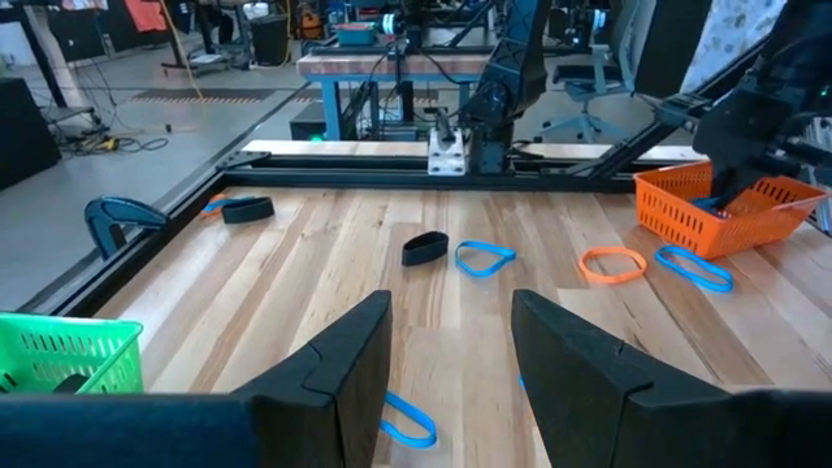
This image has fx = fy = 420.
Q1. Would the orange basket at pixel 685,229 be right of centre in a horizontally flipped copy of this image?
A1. no

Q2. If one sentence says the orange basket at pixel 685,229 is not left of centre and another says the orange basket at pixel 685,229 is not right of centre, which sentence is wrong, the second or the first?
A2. the second

